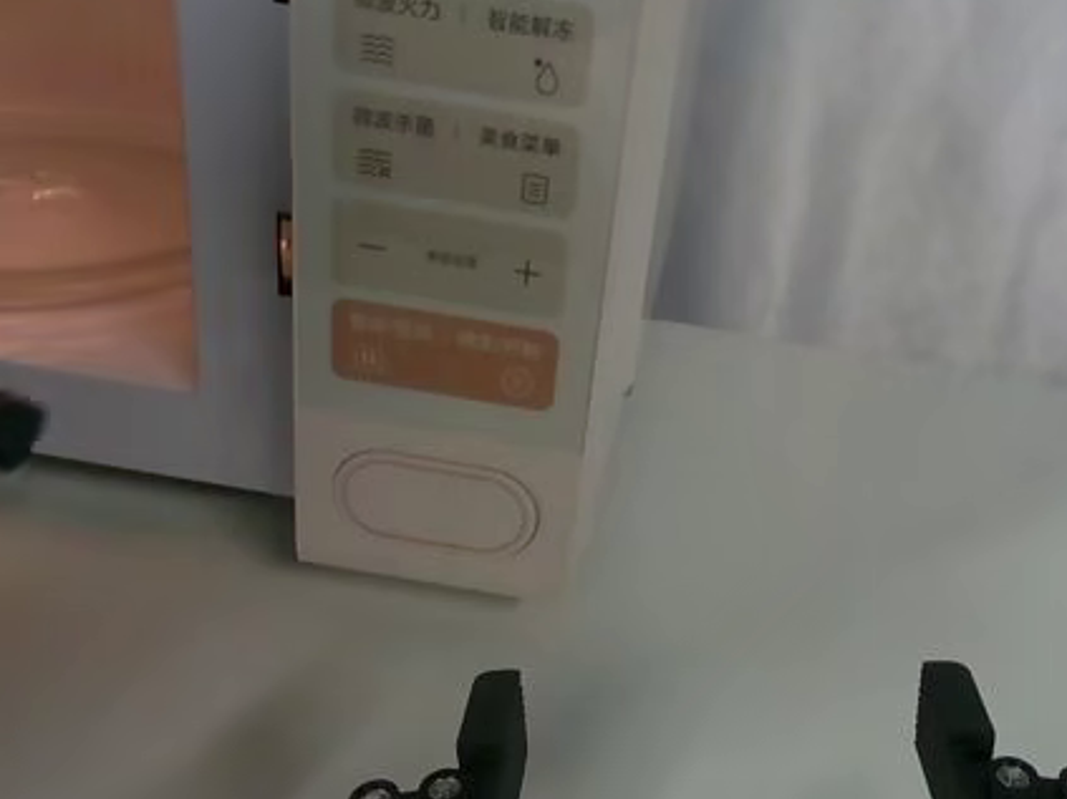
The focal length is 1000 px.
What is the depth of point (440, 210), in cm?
23.7
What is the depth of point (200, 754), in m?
0.236
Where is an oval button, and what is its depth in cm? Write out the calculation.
Position in the image: (399, 497)
Opposite edges: (337, 487), (538, 521)
Apparent size = √((538 - 337)² + (521 - 487)²) = 204 px
Real size ≈ 5.6 cm
Distance = focal length · real size / apparent size = 1000 · 5.6 / 204 = 27.5 cm
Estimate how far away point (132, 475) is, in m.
0.326
